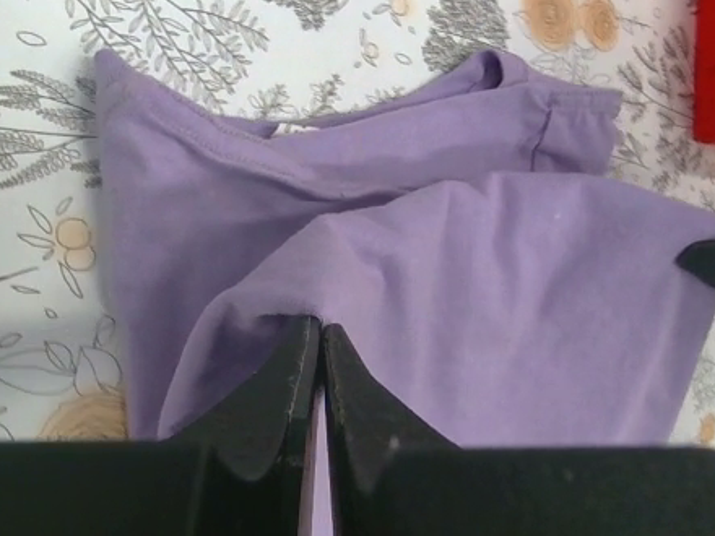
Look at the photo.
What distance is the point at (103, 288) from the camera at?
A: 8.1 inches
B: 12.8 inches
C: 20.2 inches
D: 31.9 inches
A

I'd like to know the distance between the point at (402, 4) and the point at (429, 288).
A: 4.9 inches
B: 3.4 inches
A

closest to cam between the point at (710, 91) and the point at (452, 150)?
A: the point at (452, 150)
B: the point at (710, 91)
A

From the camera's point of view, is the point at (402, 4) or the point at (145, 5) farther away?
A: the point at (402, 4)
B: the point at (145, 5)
A

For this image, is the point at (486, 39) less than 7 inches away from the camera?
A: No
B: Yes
A

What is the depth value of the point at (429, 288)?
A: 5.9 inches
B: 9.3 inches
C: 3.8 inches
B

